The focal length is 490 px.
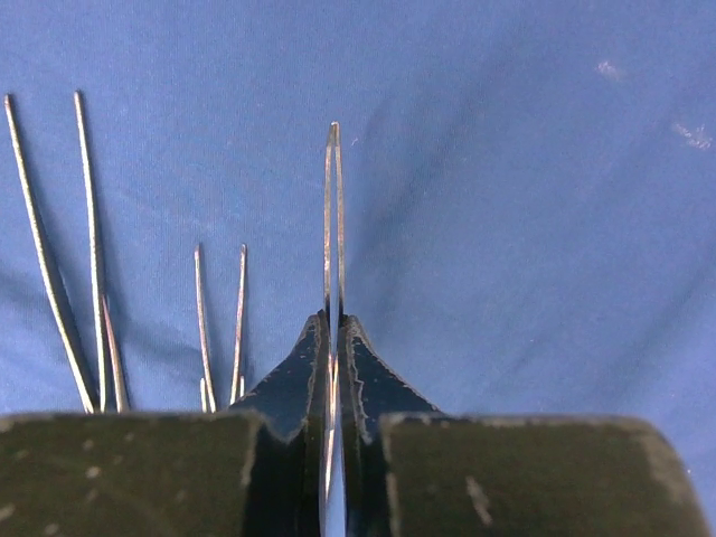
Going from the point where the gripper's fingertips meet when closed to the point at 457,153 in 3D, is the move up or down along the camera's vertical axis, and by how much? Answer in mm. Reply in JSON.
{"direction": "up", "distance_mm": 56}

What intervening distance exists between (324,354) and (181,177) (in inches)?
3.24

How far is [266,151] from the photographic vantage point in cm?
15.6

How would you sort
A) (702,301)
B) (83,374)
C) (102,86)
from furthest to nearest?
(702,301) > (83,374) > (102,86)

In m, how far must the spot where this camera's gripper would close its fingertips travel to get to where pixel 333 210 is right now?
0.04

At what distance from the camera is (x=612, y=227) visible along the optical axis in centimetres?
18.4

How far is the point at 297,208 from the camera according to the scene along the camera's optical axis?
16.3cm

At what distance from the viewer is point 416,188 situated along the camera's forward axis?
0.551 ft

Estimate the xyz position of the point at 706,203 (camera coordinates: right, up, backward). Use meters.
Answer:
(0.133, 0.025, -0.188)

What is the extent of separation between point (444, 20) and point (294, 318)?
0.11 metres

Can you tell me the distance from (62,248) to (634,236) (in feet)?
0.67

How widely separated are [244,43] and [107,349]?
113mm

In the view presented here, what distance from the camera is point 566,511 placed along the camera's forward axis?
30 mm

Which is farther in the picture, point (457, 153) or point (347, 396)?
point (457, 153)

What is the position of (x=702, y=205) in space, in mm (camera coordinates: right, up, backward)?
(131, 24, -188)

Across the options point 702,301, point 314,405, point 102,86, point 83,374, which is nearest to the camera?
point 314,405

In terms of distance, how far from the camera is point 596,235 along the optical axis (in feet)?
0.60

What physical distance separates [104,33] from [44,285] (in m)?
0.08

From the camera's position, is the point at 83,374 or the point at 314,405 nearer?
the point at 314,405

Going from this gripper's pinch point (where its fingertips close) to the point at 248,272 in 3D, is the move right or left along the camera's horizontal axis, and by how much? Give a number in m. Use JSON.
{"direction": "left", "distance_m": 0.031}

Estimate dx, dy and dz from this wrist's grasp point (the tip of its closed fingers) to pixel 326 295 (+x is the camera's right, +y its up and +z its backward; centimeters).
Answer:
(-0.4, 0.8, -2.3)

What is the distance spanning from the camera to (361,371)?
9.7cm

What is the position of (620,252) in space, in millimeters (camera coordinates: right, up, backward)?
(100, 6, -188)

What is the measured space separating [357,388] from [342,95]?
102mm

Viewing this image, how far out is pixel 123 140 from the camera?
0.15 meters

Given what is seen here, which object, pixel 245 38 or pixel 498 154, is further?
pixel 498 154

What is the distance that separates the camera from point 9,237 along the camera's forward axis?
15.1 cm
